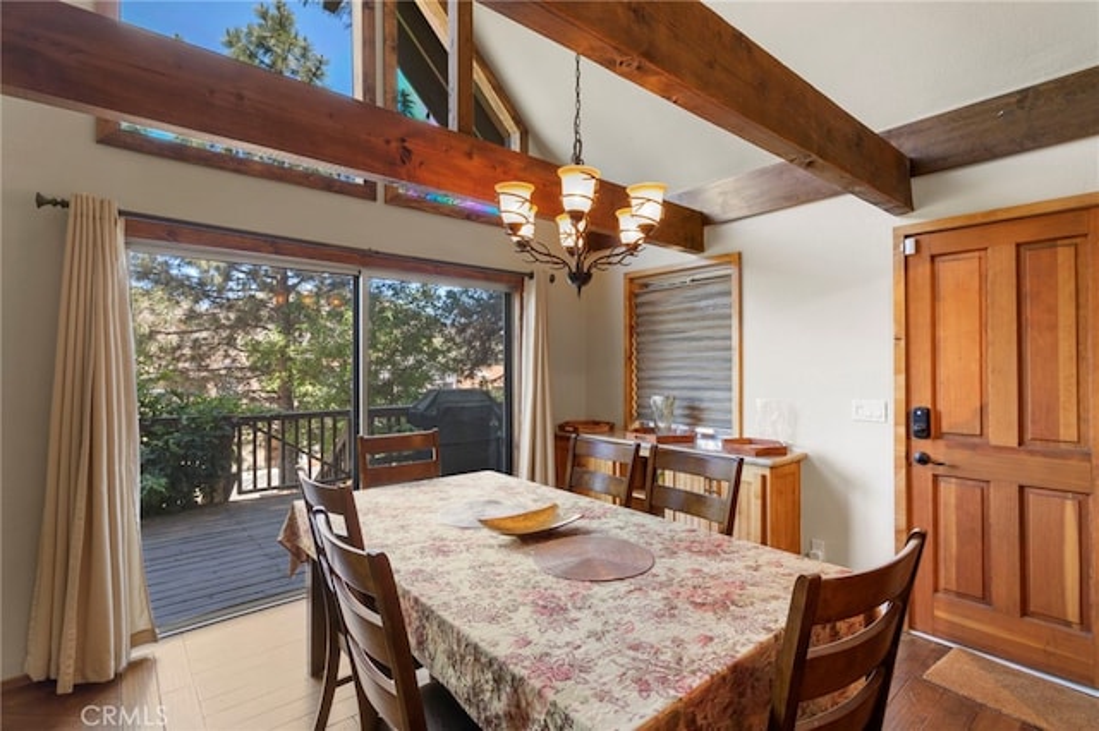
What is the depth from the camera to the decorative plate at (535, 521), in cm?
187.5
